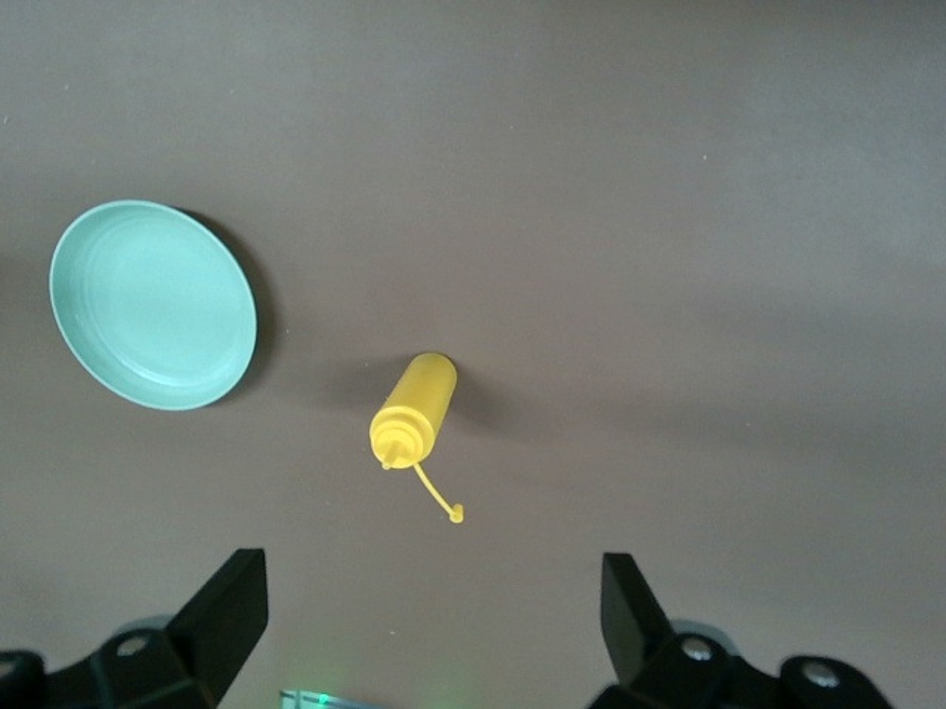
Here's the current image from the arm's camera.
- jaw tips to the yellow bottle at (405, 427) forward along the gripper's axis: 24 centimetres
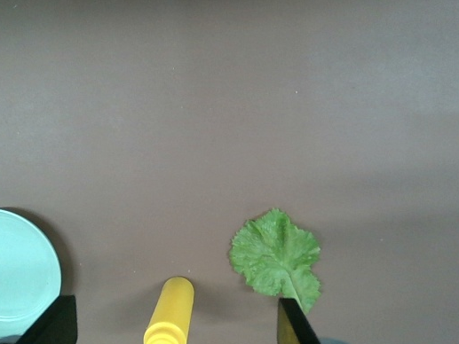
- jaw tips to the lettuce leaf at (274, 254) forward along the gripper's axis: 32 centimetres
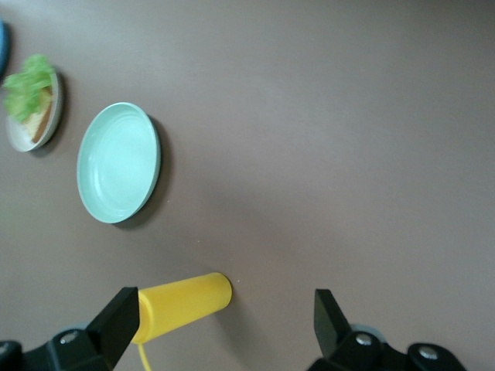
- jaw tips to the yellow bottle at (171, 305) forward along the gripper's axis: 12 centimetres
